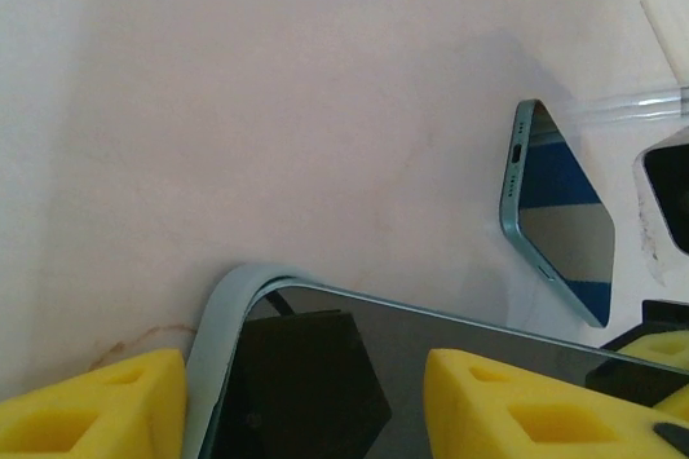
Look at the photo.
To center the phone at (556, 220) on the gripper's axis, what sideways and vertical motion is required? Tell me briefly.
Shift 12.4 centimeters right and 4.9 centimeters down.
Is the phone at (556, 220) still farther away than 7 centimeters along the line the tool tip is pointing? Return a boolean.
True
